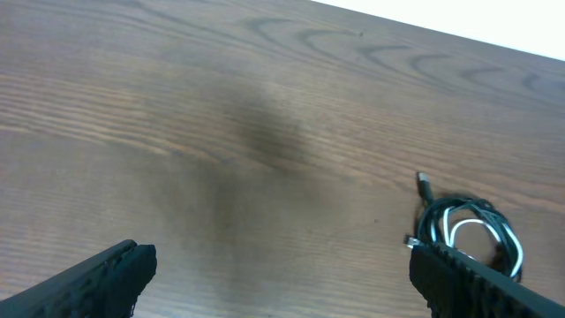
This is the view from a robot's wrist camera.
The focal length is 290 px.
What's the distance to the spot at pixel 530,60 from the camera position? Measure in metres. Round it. About 0.57 m.
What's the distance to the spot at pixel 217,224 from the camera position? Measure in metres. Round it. About 0.33 m.
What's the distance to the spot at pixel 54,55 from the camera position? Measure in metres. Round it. About 0.38 m.
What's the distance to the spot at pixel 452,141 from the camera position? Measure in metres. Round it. About 0.45 m.
